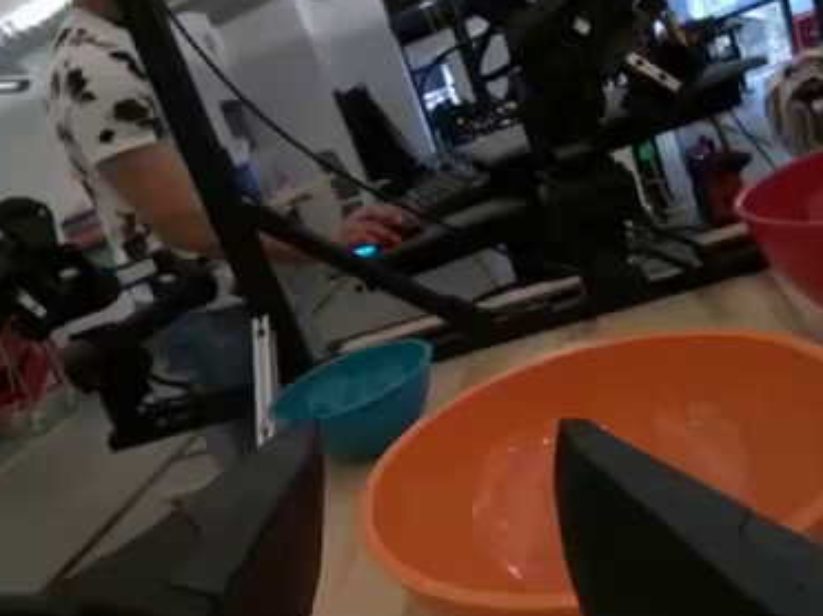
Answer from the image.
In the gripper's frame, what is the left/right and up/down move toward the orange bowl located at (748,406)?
165 mm to the right, 97 mm down
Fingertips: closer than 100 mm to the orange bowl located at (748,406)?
no
